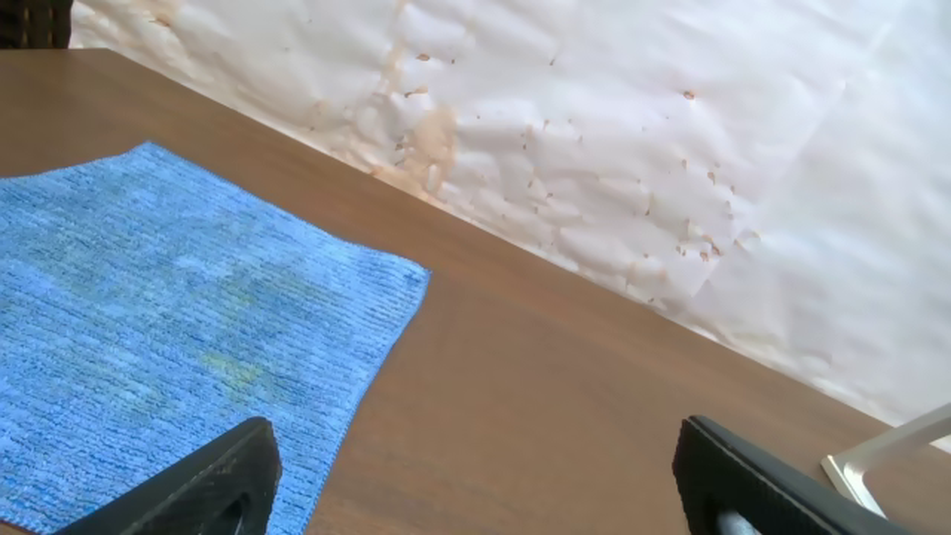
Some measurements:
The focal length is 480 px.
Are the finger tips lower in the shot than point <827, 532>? no
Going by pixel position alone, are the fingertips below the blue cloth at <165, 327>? yes
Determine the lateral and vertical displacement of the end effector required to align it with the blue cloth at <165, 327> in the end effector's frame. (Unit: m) left by 0.198, then down by 0.090
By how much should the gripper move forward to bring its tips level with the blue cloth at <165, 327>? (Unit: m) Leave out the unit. 0.166
